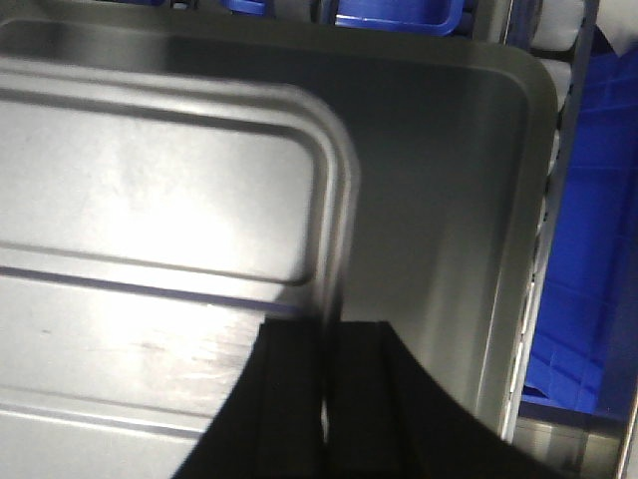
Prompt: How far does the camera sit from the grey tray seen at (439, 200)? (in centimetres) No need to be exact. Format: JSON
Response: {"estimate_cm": 27}

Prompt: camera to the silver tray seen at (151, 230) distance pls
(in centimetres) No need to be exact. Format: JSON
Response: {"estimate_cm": 13}

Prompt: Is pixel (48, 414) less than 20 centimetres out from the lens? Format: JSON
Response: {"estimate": true}

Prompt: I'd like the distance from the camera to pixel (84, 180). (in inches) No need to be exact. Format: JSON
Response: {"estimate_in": 5}

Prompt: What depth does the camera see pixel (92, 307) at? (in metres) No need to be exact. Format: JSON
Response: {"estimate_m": 0.14}

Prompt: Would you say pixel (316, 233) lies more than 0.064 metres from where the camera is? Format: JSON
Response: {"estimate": true}

